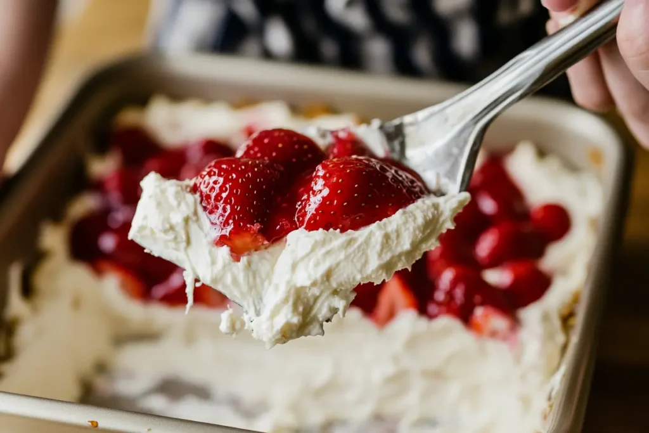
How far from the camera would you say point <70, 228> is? Its depth is about 47.8 cm.
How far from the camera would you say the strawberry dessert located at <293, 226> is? Its depth is about 34.4 cm.
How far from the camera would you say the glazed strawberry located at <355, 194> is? Its depth is about 33.6 cm.
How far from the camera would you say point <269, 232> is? Its depth is about 34.4 cm.
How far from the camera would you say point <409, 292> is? Its depth is about 42.7 cm.
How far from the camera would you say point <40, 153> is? Its depth is about 47.4 cm.
